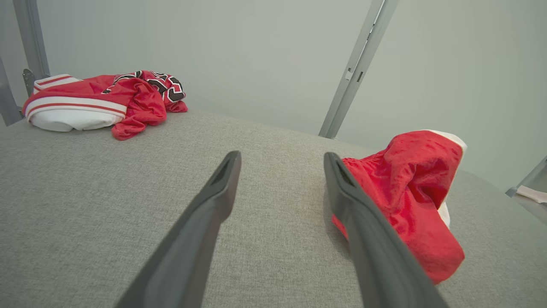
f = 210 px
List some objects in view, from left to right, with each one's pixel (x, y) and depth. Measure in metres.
red white jersey: [131, 102]; 0.339 m
red white jersey: [410, 180]; 0.207 m

